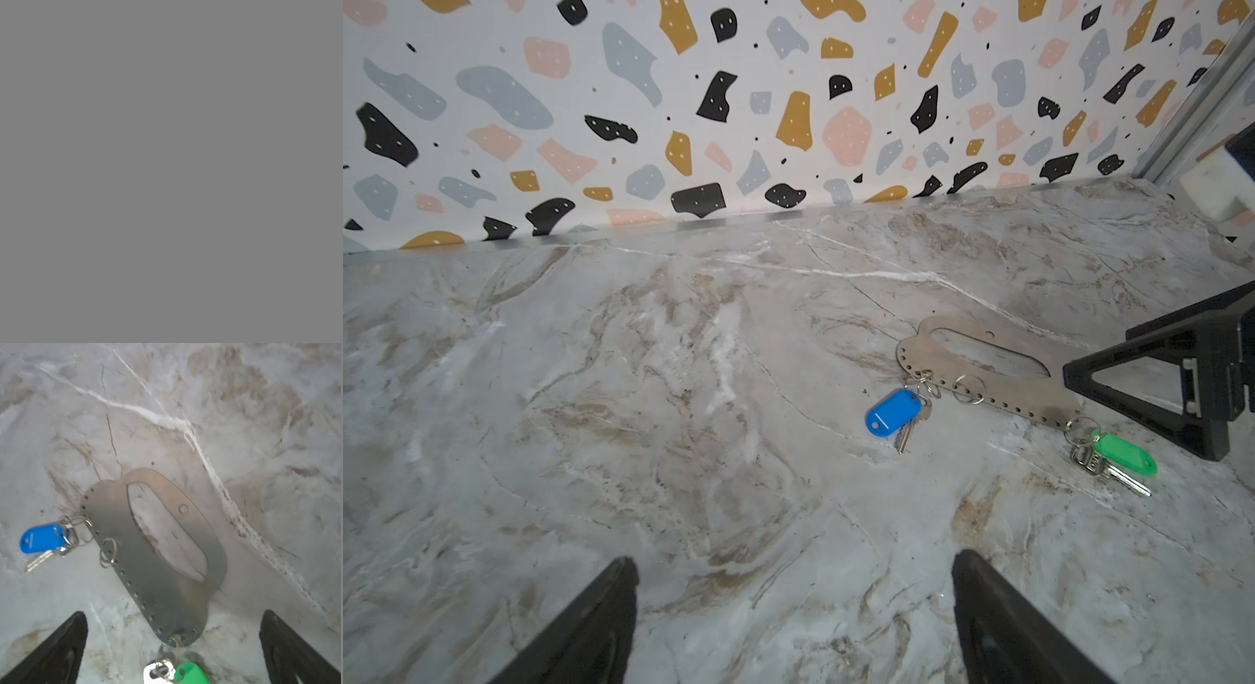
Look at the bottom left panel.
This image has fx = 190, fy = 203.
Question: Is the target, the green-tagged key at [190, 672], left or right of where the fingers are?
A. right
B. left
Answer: A.

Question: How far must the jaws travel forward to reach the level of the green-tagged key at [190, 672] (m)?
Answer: 0.009 metres.

